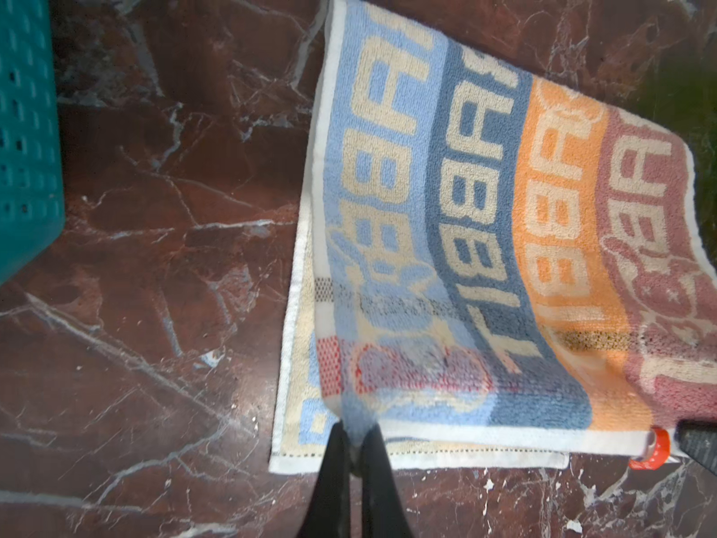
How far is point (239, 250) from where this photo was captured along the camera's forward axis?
0.176 m

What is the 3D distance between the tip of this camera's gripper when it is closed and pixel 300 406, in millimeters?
120

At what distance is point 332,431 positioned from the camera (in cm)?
8.8

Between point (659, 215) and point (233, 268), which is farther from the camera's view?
point (659, 215)

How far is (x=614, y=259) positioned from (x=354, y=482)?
21.3cm

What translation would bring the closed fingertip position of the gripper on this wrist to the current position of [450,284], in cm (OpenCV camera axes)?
(4.8, -4.3, 6.2)

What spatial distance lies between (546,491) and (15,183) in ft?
1.354

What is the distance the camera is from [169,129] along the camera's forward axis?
156 millimetres

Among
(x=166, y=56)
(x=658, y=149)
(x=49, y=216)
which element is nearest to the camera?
(x=49, y=216)

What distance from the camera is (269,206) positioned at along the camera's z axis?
17.6cm

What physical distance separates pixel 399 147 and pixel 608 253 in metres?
0.162

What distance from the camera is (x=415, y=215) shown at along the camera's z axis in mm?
173

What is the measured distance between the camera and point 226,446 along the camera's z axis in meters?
0.193

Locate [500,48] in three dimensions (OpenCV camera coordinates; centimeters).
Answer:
(9.3, -13.5, 19.8)

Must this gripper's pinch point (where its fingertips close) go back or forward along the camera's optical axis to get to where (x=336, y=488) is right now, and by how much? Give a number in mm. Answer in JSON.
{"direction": "back", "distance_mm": 27}

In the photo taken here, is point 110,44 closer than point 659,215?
Yes

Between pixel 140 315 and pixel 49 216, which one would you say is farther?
pixel 140 315

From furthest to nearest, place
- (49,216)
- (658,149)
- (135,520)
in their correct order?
(658,149)
(135,520)
(49,216)

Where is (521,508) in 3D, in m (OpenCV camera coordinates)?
(0.151, 0.207, 0.281)

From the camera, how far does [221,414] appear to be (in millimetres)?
189

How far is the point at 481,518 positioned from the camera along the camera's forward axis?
0.268 meters

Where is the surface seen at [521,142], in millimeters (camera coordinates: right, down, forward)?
(105, -76, 194)

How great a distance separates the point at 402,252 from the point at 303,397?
0.116 metres

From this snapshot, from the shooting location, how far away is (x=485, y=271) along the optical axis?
0.573 feet

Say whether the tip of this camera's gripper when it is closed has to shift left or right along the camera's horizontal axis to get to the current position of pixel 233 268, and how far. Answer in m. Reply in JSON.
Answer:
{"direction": "left", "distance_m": 0.072}

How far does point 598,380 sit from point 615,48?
0.227 metres

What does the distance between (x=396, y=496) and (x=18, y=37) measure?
184mm
